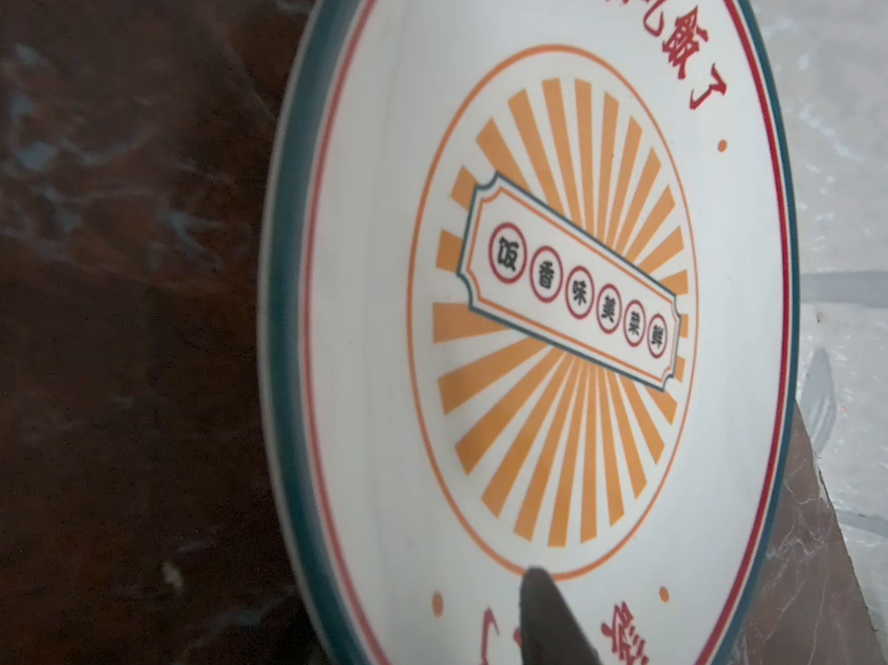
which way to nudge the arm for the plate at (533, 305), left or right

right

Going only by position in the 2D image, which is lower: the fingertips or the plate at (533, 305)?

the fingertips

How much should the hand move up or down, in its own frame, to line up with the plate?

up 3.0 centimetres

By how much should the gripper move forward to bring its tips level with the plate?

approx. 4.6 centimetres

